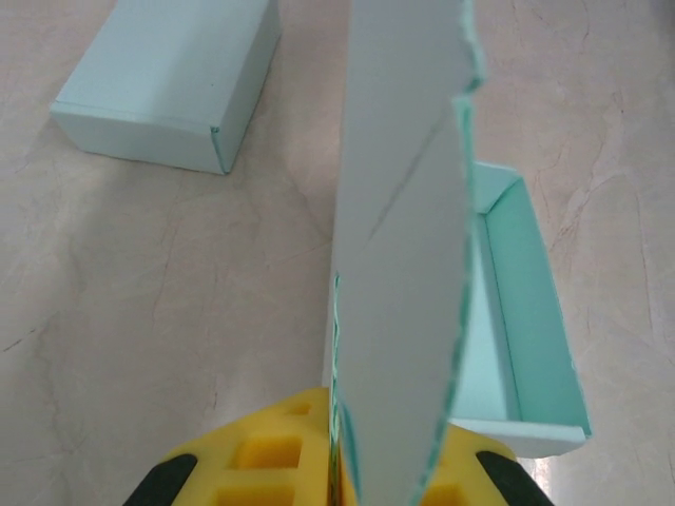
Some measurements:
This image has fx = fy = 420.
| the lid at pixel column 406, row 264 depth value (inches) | 2 |
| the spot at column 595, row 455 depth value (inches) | 8 |
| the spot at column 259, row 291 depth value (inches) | 10 |
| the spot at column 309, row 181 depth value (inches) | 11 |
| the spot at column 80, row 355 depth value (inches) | 9 |
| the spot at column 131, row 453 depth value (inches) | 8 |
